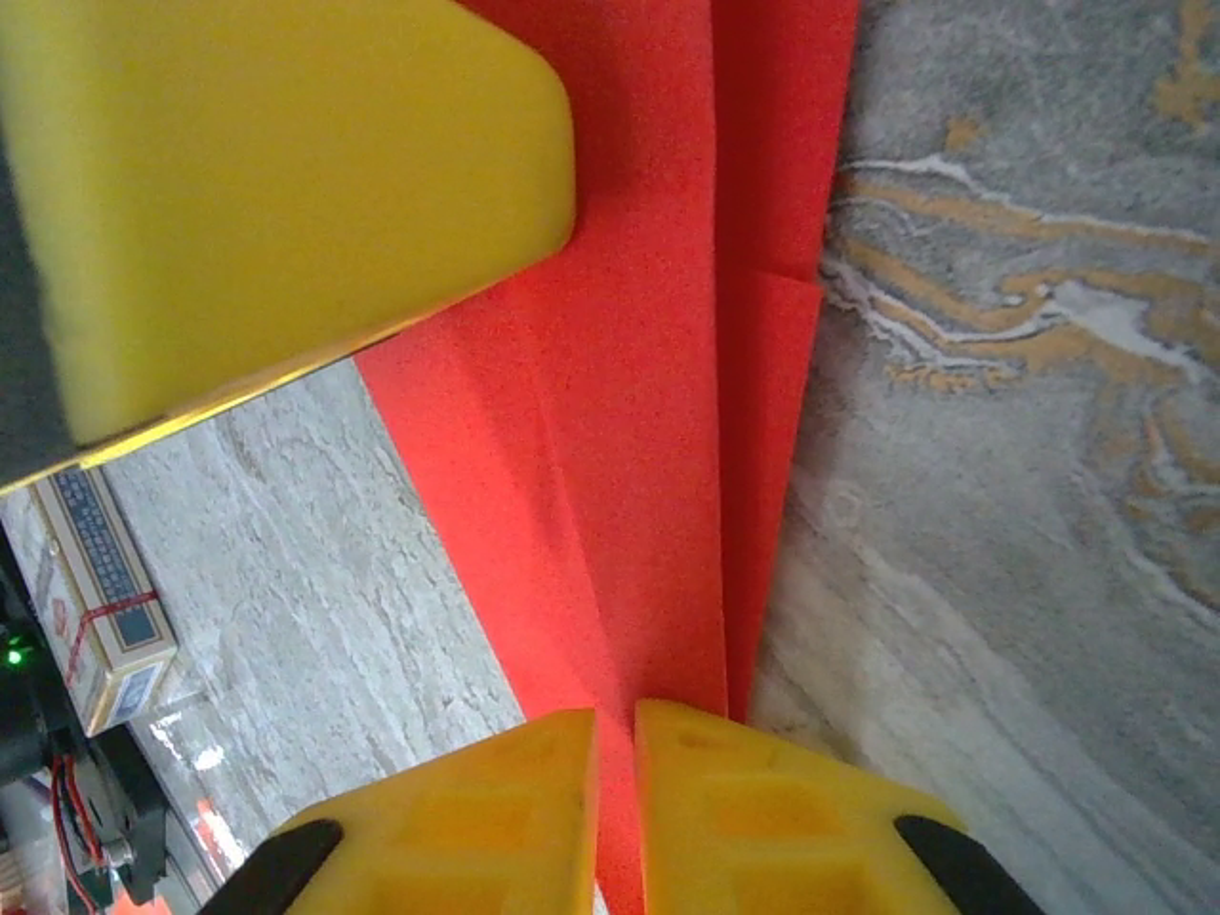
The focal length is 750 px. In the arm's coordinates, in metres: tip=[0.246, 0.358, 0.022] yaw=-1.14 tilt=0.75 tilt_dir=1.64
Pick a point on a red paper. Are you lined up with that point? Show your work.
Red paper: pixel (548, 408)
Going straight down, the gripper lands at: (624, 738)
Offset right in the picture: about -0.005 m
Offset up in the picture: about 0.042 m
Picture right, in the arm's axes = (cos(yaw), sin(yaw)) = (cos(-1.14), sin(-1.14)) = (0.418, -0.909)
Picture up, in the arm's axes = (-sin(yaw), cos(yaw)) = (0.909, 0.418)
Move = offset right * picture right + offset up * picture up = -0.005 * (0.418, -0.909) + 0.042 * (0.909, 0.418) = (0.036, 0.022) m
New position = tip + move = (0.246, 0.358) + (0.036, 0.022) = (0.282, 0.380) m
Length of the move = sqrt(0.036^2 + 0.022^2) = 0.042 m
Lined up (within 0.02 m)? 0.042 >= 0.02, so no
